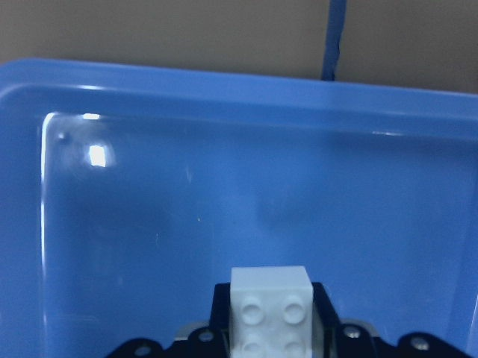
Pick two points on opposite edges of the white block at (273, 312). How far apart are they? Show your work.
Real size ≈ 3.2 cm
Edges: (231, 312), (311, 312)
Size in the image = 311 - 231 = 80 px
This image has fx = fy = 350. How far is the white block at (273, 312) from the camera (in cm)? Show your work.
Depth = focal length × real size / size in the image = 350 × 3.2 / 80 = 14.0 cm
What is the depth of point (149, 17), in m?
0.19
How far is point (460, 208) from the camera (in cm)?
22.6
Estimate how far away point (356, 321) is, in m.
0.12
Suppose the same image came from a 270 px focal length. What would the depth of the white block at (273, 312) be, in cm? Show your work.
Depth = focal length × real size / size in the image = 270 × 3.2 / 80 = 10.8 cm
